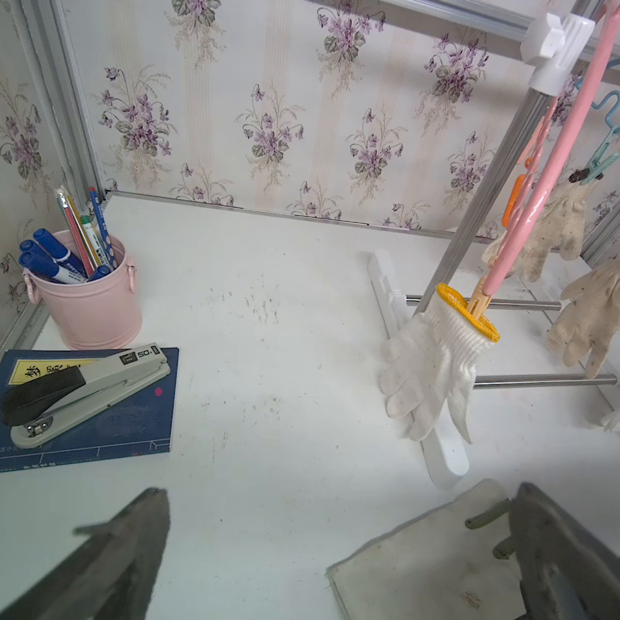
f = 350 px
(1) State the lateral offset of the white knitted glove seen at 431,354 with respect to the gripper tips. Reply in plain English.
Solution: Roughly 10.2 centimetres to the right.
(2) Distance from the jaw tips to the white knitted glove seen at 431,354 along the approach axis? Reply in plain English.
Solution: Around 26.6 centimetres to go.
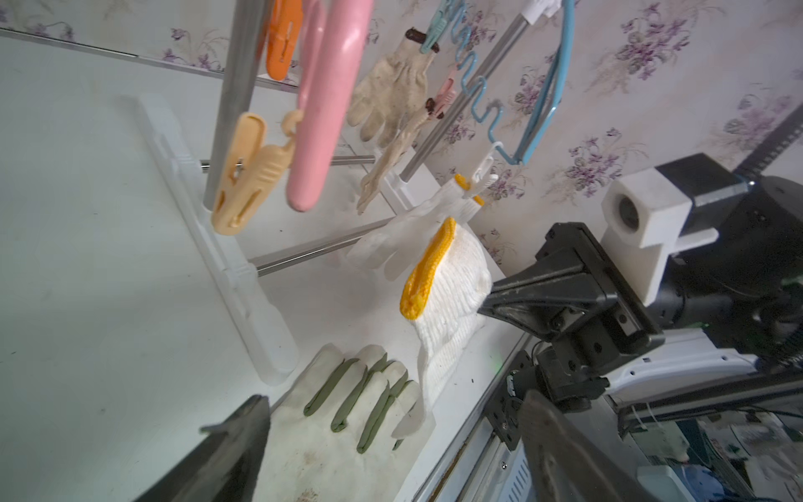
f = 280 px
(3) State the lateral offset of the white knitted glove seen at 352,464 with respect to the gripper tips. Reply in plain English.
Solution: Roughly 4.6 centimetres to the left.
(4) Distance from the jaw tips to the white knitted glove seen at 352,464 along the approach axis? Reply in plain English.
Solution: Around 10.6 centimetres to go.
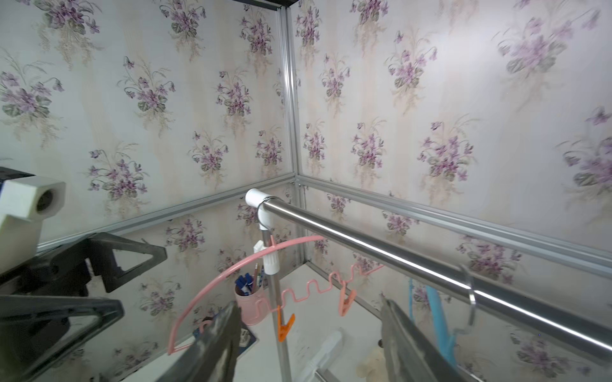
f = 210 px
(5) State the lateral offset of the orange clip seen at 283,328 with respect to the gripper tips. Reply in plain English.
Solution: Roughly 4.9 centimetres to the left.
(6) Distance from the jaw tips to the orange clip seen at 283,328 along the approach axis? Reply in plain English.
Solution: Around 19.4 centimetres to go.
